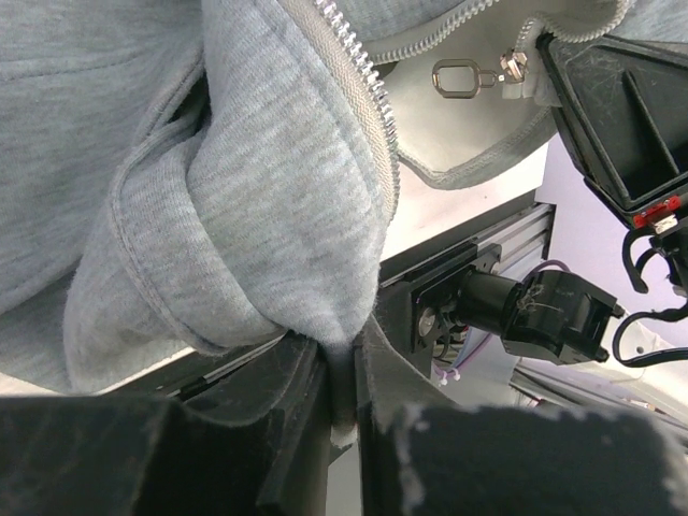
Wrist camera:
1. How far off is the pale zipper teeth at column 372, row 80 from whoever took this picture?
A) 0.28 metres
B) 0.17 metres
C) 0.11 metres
C)
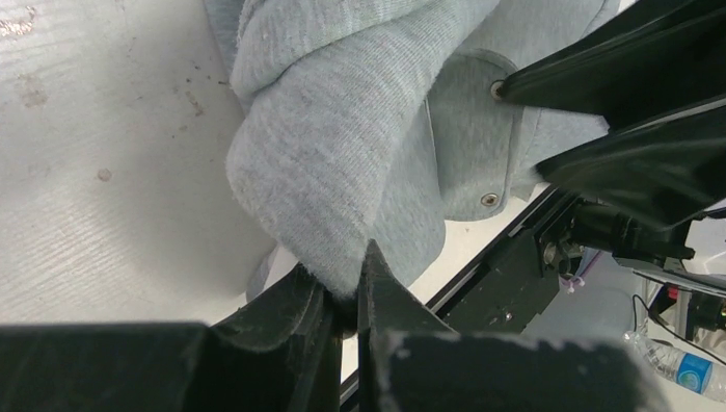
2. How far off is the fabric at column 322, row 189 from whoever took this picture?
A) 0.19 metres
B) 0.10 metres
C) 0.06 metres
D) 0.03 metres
B)
